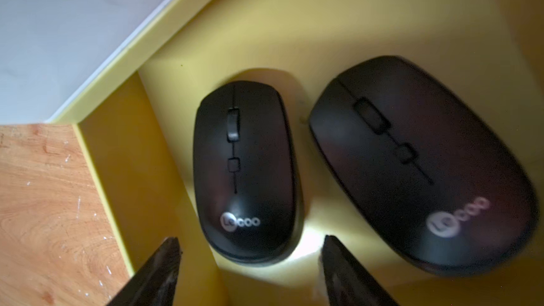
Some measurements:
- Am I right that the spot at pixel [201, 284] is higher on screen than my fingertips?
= no
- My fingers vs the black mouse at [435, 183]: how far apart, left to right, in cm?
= 6.9 right
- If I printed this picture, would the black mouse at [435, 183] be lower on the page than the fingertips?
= no
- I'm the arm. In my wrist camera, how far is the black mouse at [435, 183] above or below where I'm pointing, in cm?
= 3.5 up
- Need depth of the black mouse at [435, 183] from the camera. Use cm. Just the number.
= 8.0
